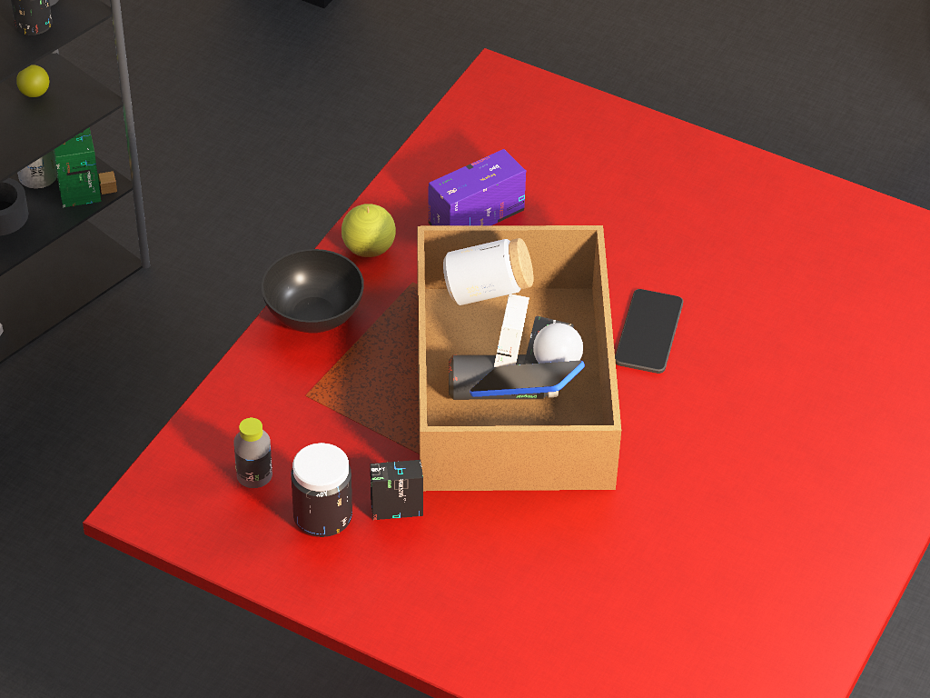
How far back from the lens is the phone at <648, 331> in m? Just the number. -> 3.31
Give the depth of the jar at <321, 490> relative to the camera. In m, please. Just the number. -> 2.99
What is the depth value of the box at <479, 193> in m? Just the number. -> 3.40
Find the distance between the ball at <558, 344> and the camera. In m, please. Just the number. -> 3.13
What distance is there between the phone at <648, 331> and the jar at <321, 490> in m? Just the number. -> 0.58
For this image, is the camera closer to the spot at <267, 368> or not, when compared with the spot at <301, 211>? Yes or no? -> yes
